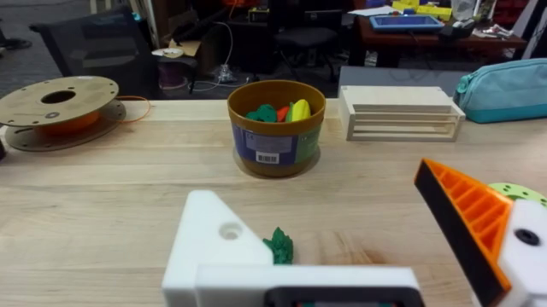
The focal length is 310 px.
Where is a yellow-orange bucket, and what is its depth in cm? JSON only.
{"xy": [276, 128], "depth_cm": 38.8}
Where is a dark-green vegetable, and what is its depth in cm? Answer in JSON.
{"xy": [279, 246], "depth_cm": 32.7}
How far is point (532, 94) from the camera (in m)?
0.565
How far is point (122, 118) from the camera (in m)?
0.603
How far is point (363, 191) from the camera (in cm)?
42.9
